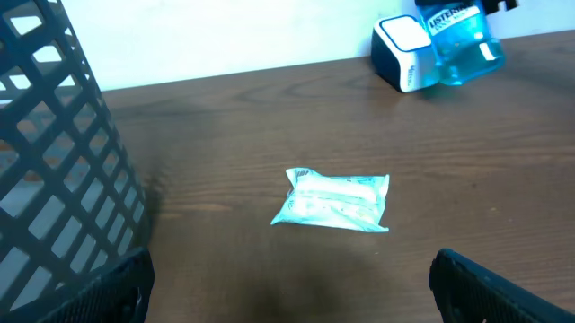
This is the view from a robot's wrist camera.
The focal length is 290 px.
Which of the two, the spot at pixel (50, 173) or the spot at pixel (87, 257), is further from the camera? the spot at pixel (87, 257)
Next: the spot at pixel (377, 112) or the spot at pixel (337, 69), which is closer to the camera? the spot at pixel (377, 112)
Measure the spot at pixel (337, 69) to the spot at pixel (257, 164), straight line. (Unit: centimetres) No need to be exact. 28 centimeters
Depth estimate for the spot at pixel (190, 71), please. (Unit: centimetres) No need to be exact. 58 centimeters
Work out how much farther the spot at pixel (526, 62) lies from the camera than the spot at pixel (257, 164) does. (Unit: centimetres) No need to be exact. 13 centimeters
